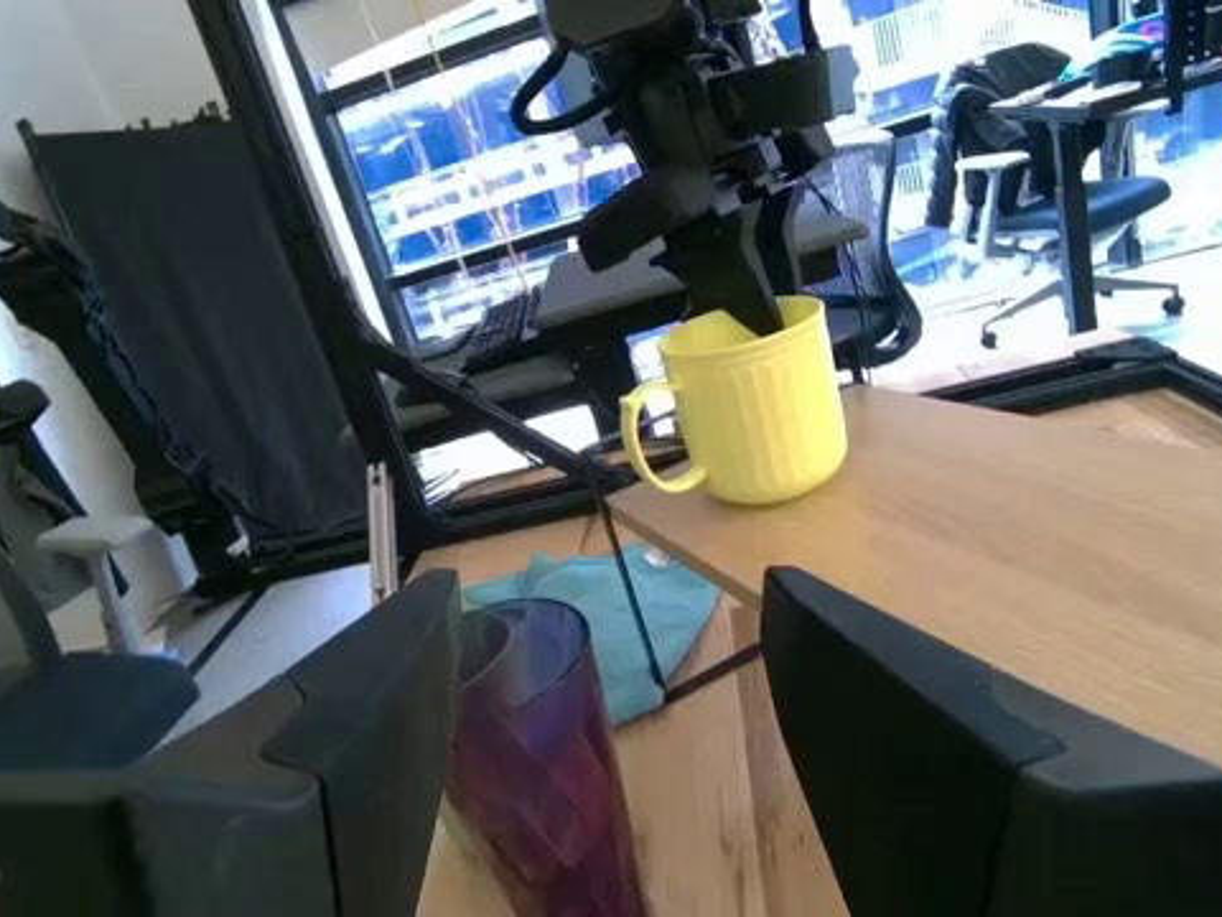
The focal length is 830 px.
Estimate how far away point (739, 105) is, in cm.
37.6
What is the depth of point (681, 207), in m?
0.380
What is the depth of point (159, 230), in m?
3.278
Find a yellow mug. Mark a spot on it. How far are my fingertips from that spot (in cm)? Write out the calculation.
Where the fingertips would meet: pixel (624, 601), depth ≈ 10.9 cm
Yellow mug: pixel (749, 383), depth ≈ 40.4 cm
Forward = object depth - fingertip depth = 40.4 - 10.9 = 29.5 cm
Right of the fingertips ≈ 9.0 cm
Down from the fingertips ≈ -5.6 cm
Distance = √(forward² + right² + down²) = √(29.5² + 9.0² + (-5.6)²) = 31.3 cm
